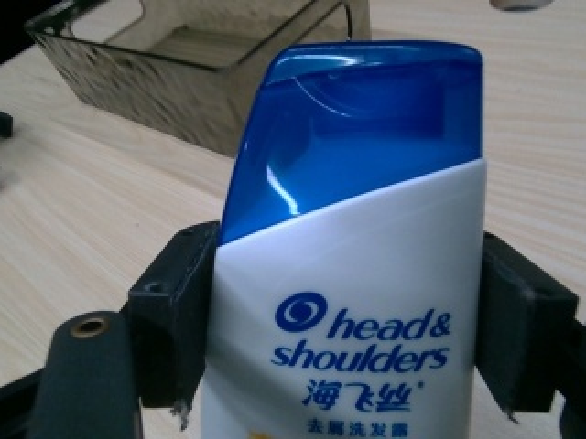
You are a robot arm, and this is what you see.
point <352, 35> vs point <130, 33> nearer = point <352, 35>
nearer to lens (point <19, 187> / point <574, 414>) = point <574, 414>
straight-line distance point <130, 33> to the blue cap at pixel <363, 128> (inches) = 16.8
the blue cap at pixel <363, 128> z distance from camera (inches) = 3.0
